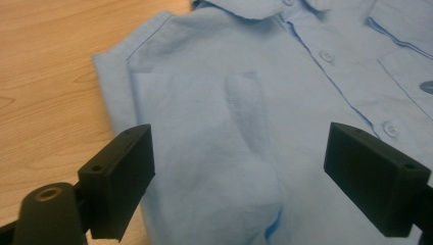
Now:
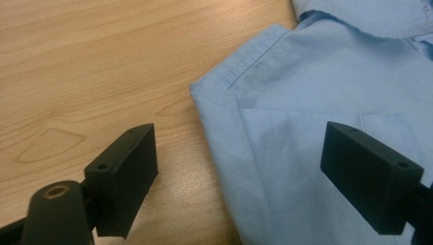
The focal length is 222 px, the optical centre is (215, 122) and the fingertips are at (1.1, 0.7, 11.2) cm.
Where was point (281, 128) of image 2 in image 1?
[164, 86]
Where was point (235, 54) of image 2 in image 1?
[132, 34]
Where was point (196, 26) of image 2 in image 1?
[111, 14]
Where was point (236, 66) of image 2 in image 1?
[133, 43]
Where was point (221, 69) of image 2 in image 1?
[121, 46]
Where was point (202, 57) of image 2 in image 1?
[114, 39]
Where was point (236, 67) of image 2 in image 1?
[133, 44]
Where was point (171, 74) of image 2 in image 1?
[87, 52]
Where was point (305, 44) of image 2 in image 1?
[189, 25]
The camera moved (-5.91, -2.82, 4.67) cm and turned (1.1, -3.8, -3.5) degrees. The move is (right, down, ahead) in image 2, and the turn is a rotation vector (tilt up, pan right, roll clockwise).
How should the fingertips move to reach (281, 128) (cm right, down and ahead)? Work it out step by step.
In image 1: (164, 86)
Lens distortion: small
Without the rotation = (164, 86) rotated by (-1.1, 3.8, 3.5) degrees = (182, 88)
Parallax in x = 182 - 281 = -99 px
Pixels from centre = 182 - 215 = -33 px
Depth = (focal length · move right - pixels from centre · move ahead) / parallax = (222 · (-5.91) - (-33) · 4.67) / (-99) = (-1312.02 - (-154.11)) / (-99) = -1157.91 / (-99) = 11.7 cm
Right of the camera = (x - centre x) · depth / focal length = (281 - 215) · 11.7 / 222 = 3.5 cm
Down from the camera = (y - centre y) · depth / focal length = (128 - 122) · 11.7 / 222 = 0.3 cm
From the fingertips = (right, down, depth) - fingertips = (3.5, 0.3, 11.7) - (1.1, 0.7, 11.2) = (2.4, -0.4, 0.5) cm
Would the fingertips close on that exact spot? maybe
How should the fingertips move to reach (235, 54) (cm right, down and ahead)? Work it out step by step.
In image 1: (132, 34)
Lens distortion: small
Without the rotation = (132, 34) rotated by (-1.1, 3.8, 3.5) degrees = (154, 36)
Parallax in x = 154 - 235 = -81 px
Pixels from centre = 154 - 215 = -61 px
Depth = (focal length · move right - pixels from centre · move ahead) / parallax = (222 · (-5.91) - (-61) · 4.67) / (-81) = (-1312.02 - (-284.87)) / (-81) = -1027.15 / (-81) = 12.7 cm
Right of the camera = (x - centre x) · depth / focal length = (235 - 215) · 12.7 / 222 = 1.1 cm
Down from the camera = (y - centre y) · depth / focal length = (54 - 122) · 12.7 / 222 = -3.9 cm
From the fingertips = (right, down, depth) - fingertips = (1.1, -3.9, 12.7) - (1.1, 0.7, 11.2) = (0.0, -4.6, 1.5) cm
Would the fingertips close on that exact spot? no
